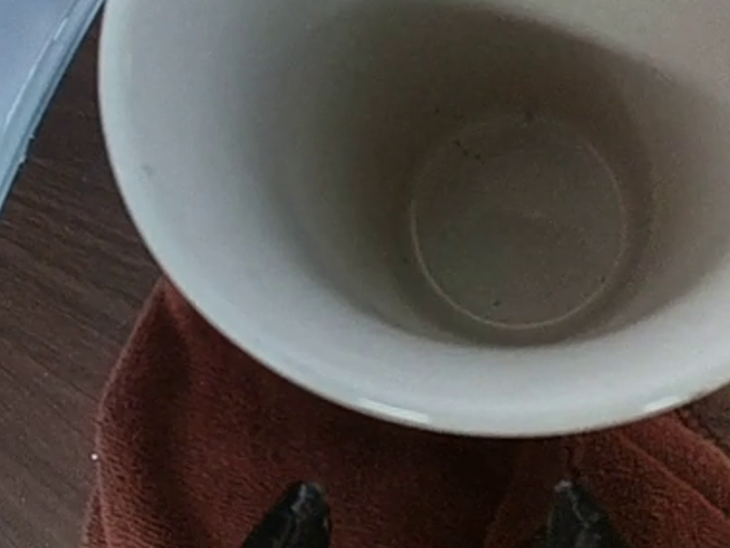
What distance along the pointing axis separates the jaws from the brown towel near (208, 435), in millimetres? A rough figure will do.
about 27 millimetres

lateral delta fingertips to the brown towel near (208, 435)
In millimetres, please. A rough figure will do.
left: 47 millimetres

